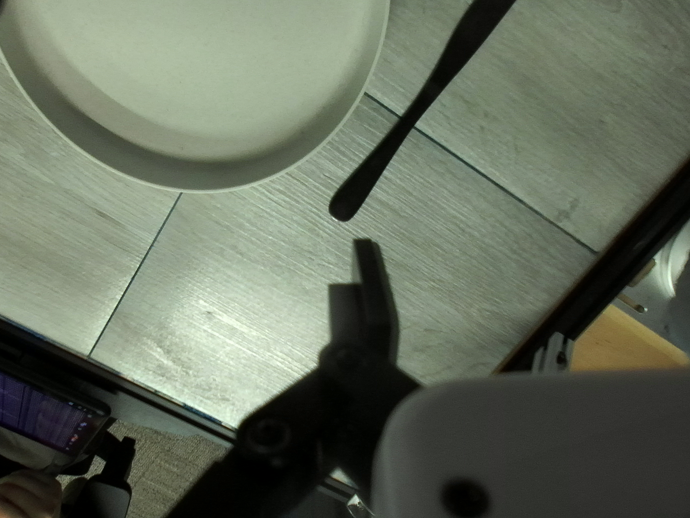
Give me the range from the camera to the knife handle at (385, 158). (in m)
roughly 0.386 m
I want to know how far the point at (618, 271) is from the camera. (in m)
roughly 0.421 m
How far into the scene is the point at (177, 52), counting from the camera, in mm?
roughly 345 mm
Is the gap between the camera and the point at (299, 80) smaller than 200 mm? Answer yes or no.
no
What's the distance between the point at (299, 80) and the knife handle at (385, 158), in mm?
roughly 84 mm
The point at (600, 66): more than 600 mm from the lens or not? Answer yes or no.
no
